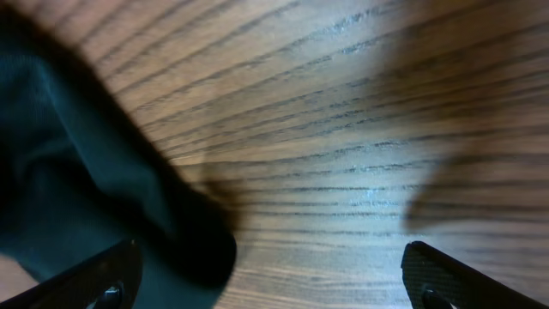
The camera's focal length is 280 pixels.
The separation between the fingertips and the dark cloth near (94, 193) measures 0.11 meters.
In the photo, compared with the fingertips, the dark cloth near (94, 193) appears higher.
